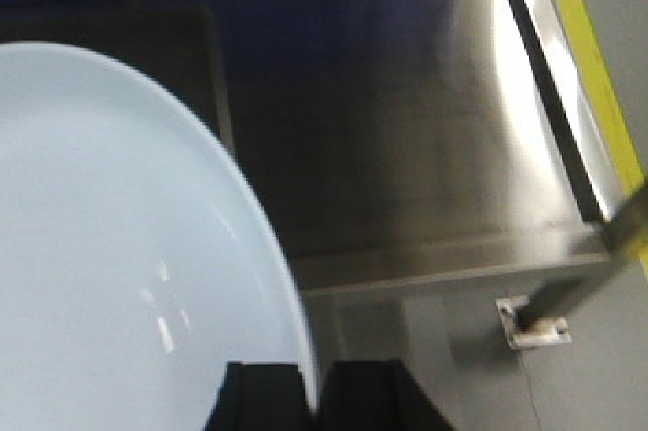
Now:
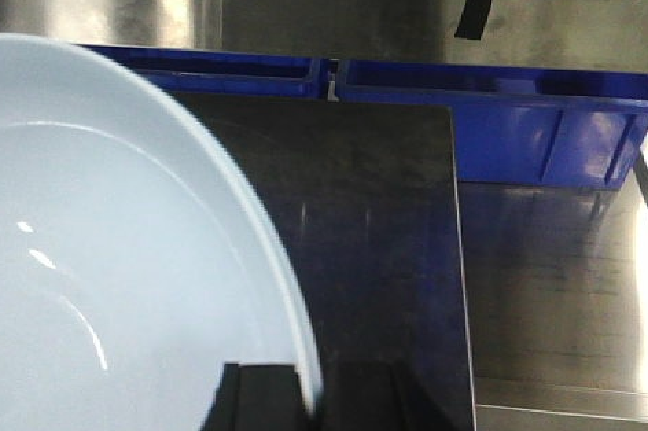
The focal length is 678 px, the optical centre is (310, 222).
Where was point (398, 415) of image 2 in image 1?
on the gripper
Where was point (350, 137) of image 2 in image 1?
hidden
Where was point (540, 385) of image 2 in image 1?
[407, 247]
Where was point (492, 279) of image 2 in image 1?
[337, 118]
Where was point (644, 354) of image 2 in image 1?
[508, 181]
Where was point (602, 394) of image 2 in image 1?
[468, 243]
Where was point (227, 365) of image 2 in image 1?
on the gripper
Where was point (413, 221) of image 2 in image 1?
hidden
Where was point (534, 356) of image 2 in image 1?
[393, 209]
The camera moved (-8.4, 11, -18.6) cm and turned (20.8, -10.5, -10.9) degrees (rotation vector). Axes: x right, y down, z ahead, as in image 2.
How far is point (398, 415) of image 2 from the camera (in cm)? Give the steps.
In image 1: it moves with the camera, so can't triangulate
Estimated depth ≈ 9.7 cm
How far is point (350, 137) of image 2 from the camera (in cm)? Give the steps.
In image 1: hidden, so can't triangulate
Estimated depth ≈ 50.8 cm
